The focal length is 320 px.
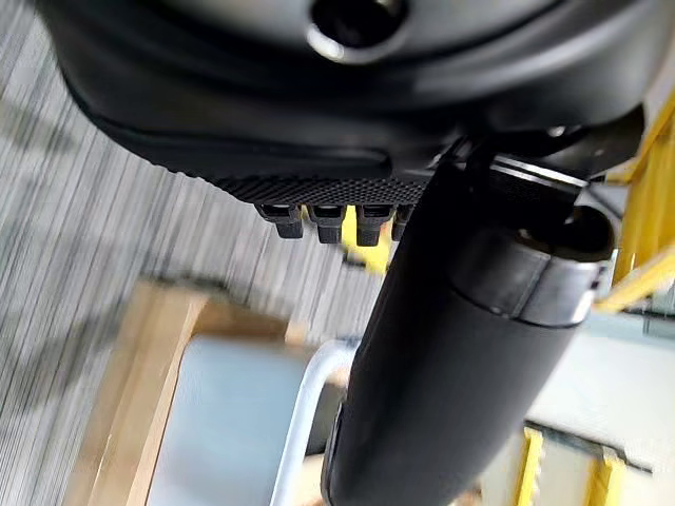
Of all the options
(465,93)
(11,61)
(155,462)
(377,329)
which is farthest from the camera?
(155,462)

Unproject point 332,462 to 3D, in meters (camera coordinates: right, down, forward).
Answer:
(-0.005, 0.048, 0.079)

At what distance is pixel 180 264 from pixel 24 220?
0.895 feet

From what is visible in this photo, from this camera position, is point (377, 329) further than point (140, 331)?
No

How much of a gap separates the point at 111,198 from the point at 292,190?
665mm

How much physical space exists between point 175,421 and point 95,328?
0.769ft

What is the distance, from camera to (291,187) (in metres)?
0.091

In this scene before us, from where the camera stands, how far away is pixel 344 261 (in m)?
1.374

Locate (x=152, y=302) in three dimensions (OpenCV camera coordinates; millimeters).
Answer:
(-383, 69, 615)

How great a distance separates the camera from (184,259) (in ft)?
2.413

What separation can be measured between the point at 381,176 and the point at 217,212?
32.08 inches

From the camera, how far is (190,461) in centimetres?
52.3

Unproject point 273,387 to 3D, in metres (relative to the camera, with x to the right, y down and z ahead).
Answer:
(-0.113, 0.175, 0.464)

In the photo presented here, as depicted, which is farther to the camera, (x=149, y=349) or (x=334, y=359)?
(x=149, y=349)

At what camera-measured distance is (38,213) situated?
1.659ft

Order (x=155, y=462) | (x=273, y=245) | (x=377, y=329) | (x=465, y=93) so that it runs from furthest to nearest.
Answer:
(x=273, y=245)
(x=155, y=462)
(x=377, y=329)
(x=465, y=93)

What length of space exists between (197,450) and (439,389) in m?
0.601

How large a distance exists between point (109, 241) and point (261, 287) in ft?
1.370

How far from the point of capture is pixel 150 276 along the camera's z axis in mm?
673

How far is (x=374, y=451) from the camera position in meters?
0.066

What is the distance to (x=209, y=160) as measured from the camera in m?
0.060

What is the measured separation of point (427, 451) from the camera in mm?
63

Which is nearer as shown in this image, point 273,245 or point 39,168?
point 39,168
